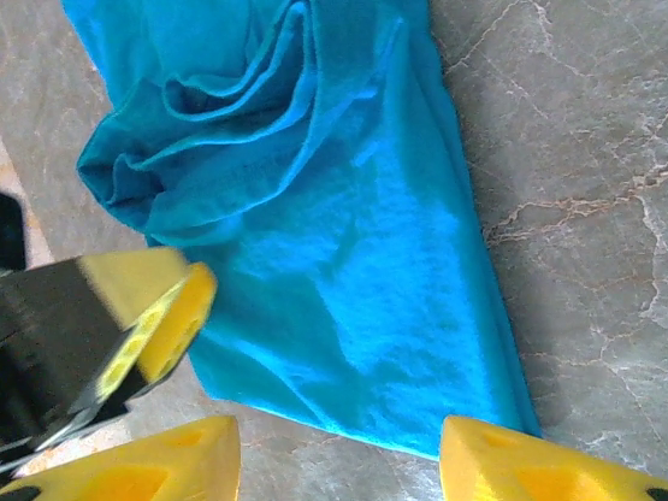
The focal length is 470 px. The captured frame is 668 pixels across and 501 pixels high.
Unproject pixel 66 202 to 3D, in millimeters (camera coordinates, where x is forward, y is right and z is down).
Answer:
(455, -258, -46)

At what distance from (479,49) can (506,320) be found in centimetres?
9.4

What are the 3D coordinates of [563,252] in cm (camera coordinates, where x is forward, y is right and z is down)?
(15.5, 7.7, 0.1)

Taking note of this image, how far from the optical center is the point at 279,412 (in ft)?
0.875

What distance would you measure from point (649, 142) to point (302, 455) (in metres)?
0.287

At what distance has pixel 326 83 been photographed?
5.62 inches

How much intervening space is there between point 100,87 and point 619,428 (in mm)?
353

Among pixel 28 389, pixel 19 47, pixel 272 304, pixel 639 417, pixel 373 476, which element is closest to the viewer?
pixel 639 417

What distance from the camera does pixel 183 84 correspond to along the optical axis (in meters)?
0.201

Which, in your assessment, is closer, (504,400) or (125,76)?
(504,400)

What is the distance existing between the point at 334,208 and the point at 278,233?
36 mm

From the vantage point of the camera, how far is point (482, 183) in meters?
0.166

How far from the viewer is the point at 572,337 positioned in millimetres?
164

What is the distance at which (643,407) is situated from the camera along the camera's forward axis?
0.156 meters

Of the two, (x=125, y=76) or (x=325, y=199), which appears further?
(x=125, y=76)

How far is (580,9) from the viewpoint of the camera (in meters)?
0.128

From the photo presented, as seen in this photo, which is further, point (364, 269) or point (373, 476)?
point (373, 476)

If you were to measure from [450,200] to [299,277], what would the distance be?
0.090m

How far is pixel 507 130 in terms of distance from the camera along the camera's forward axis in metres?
0.153

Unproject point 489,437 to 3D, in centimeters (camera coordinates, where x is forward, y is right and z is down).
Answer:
(7.9, 2.6, 3.2)

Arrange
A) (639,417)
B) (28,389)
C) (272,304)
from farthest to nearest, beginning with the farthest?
1. (272,304)
2. (28,389)
3. (639,417)

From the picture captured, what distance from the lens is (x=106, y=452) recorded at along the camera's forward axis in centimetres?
7.3

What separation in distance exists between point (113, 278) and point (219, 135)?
2.79 inches
